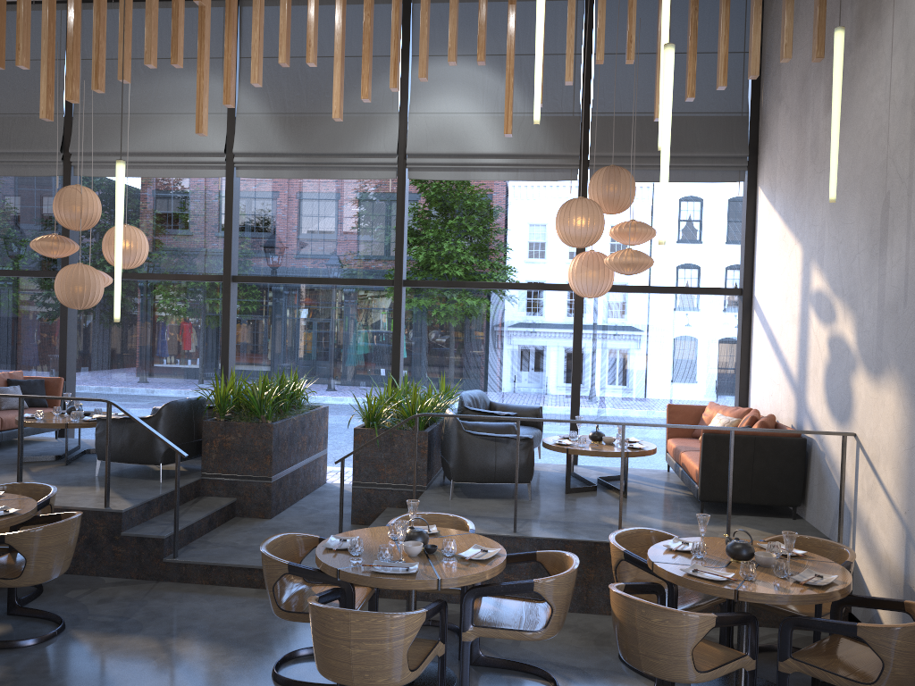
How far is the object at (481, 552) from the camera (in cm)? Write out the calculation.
Opposite edges: (458, 553), (496, 554)
Actual size ≈ 21.5 cm
Apparent size = √((496 - 458)² + (554 - 553)²) = 38 px
Focal length ≈ 790 px
Distance from the camera = focal length × actual size / apparent size = 790 × 21.5 / 38 = 447.0 cm
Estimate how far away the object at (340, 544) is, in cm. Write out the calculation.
Opposite edges: (325, 542), (357, 544)
Actual size ≈ 18.4 cm
Apparent size = √((357 - 325)² + (544 - 542)²) = 32 px
Distance from the camera = focal length × actual size / apparent size = 790 × 18.4 / 32 = 454.2 cm
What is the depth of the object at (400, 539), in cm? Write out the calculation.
Opposite edges: (402, 520), (399, 561)
Actual size ≈ 22.4 cm
Apparent size = √((402 - 399)² + (561 - 520)²) = 41 px
Distance from the camera = focal length × actual size / apparent size = 790 × 22.4 / 41 = 431.6 cm
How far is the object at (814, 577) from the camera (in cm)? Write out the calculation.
Opposite edges: (792, 575), (832, 582)
Actual size ≈ 21.3 cm
Apparent size = √((832 - 792)² + (582 - 575)²) = 41 px
Distance from the camera = focal length × actual size / apparent size = 790 × 21.3 / 41 = 410.4 cm
